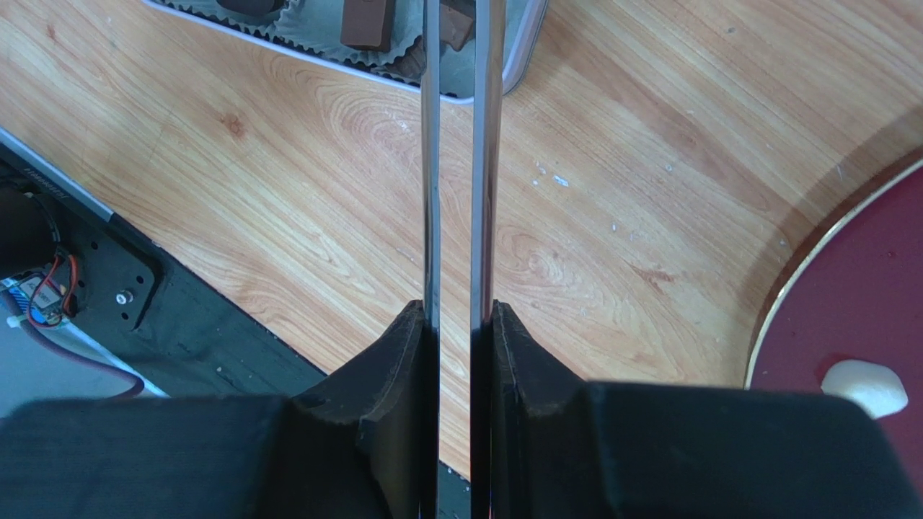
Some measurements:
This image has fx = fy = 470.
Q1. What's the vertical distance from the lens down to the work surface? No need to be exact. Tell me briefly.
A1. The camera is at 25 centimeters.

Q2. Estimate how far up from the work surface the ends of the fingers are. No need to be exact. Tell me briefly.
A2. The drop is 12 centimeters.

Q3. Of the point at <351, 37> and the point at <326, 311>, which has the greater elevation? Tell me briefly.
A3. The point at <351, 37> is higher.

